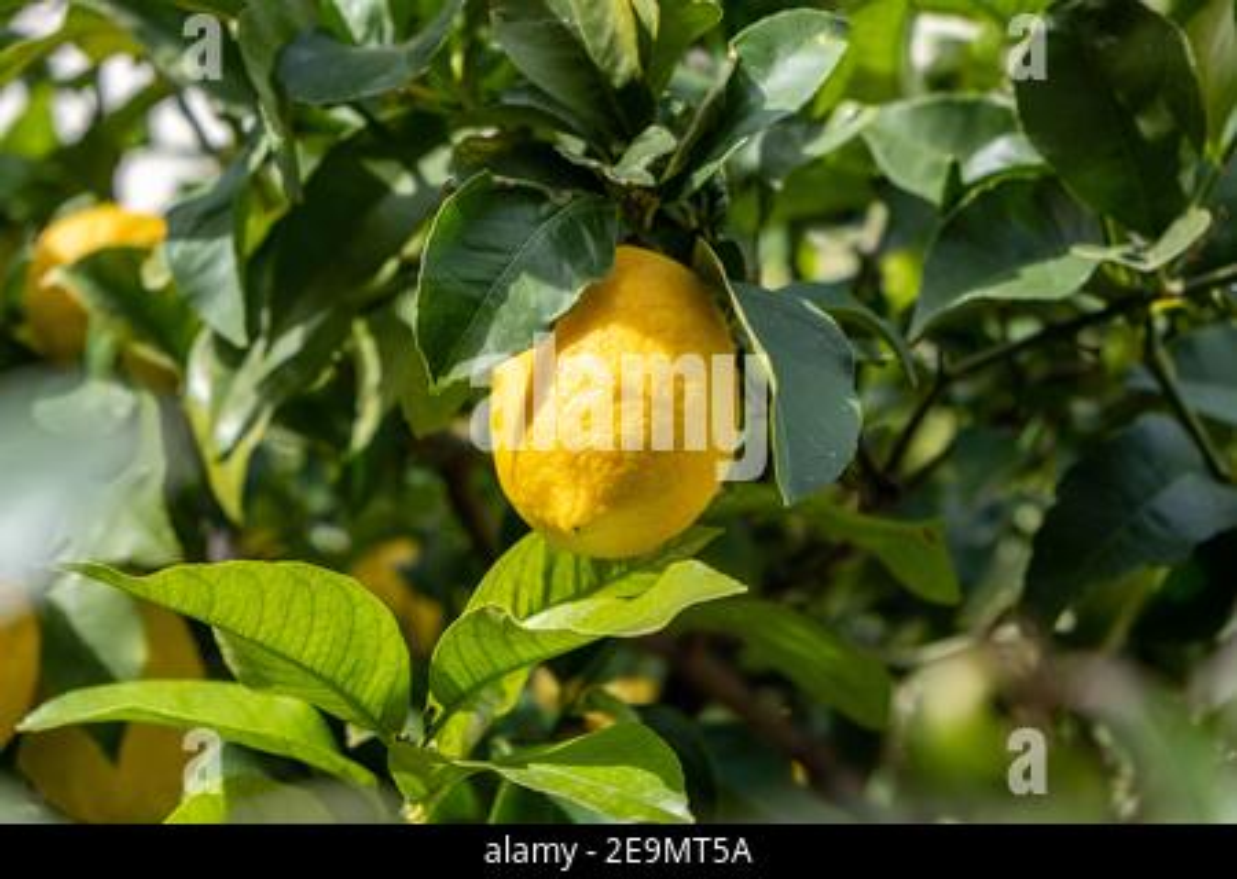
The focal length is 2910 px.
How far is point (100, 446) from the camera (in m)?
0.953
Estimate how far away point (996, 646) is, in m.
1.069
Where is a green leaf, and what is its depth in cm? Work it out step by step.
Pixel: (213, 715)
Edge pixels: (39, 707), (372, 775)
Span in pixels = sqrt((372 - 39)^2 + (775 - 707)^2) = 340 px
Actual span: about 9.0 cm
Depth = focal length * actual span / span in pixels = 2910 * 9.0 / 340 = 77.0 cm
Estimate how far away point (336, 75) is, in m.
0.806
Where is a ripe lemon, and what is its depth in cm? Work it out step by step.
Pixel: (617, 418)
Edge pixels: (570, 550), (669, 259)
Span in pixels = sqrt((669 - 570)^2 + (550 - 259)^2) = 307 px
Actual span: about 7.8 cm
Depth = focal length * actual span / span in pixels = 2910 * 7.8 / 307 = 73.9 cm
